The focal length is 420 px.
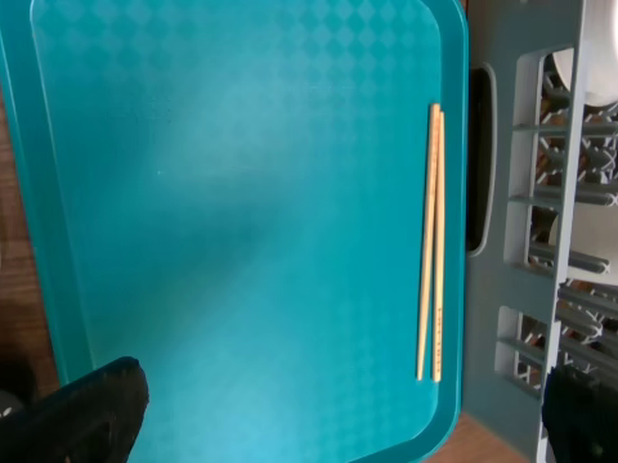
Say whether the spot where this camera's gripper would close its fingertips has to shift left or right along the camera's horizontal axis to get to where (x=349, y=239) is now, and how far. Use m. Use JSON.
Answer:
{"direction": "right", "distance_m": 0.025}

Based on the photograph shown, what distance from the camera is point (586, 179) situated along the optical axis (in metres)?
0.382

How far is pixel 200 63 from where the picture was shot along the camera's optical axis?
274mm

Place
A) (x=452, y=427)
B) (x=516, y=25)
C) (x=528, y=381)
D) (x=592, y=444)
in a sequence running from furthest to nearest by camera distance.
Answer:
(x=452, y=427), (x=528, y=381), (x=516, y=25), (x=592, y=444)

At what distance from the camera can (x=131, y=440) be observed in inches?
3.75

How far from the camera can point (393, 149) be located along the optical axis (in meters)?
0.326

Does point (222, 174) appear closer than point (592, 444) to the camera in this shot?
No

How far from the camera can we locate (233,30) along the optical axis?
0.276 metres

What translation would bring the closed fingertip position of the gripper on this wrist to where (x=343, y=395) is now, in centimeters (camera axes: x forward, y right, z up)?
(25.4, 2.2, -10.4)

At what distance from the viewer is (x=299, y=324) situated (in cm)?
32.6

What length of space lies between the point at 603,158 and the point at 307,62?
11.70 inches

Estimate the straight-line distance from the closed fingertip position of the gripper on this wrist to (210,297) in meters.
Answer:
0.221

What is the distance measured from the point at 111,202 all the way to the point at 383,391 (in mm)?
262

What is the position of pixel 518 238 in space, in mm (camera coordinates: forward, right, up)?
(308, 161, -6)

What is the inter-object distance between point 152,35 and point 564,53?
281mm

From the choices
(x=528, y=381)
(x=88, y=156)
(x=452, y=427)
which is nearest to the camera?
(x=88, y=156)

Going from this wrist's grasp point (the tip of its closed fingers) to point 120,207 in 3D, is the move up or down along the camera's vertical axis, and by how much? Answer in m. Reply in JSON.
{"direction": "up", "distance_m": 0.049}

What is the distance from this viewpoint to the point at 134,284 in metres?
0.285

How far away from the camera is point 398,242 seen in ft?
1.120

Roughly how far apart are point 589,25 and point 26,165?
0.341m

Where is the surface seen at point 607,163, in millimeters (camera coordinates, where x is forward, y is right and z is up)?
(374, 285, 65)

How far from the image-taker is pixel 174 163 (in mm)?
280

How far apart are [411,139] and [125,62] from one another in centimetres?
20.5

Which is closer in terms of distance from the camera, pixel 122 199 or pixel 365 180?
pixel 122 199

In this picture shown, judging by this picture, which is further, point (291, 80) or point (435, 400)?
point (435, 400)

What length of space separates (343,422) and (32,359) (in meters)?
0.231

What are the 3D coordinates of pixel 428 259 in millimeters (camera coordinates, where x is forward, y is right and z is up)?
(350, 102, -24)
